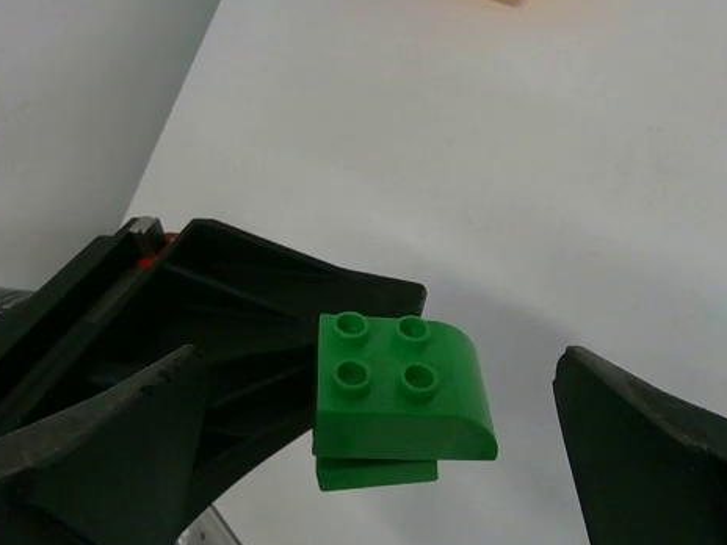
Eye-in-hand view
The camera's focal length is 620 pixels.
Input: Give me the side offset to the green brick seen at column 400, row 378, measured from the fingertips. Use m.
Output: Right by 0.005 metres
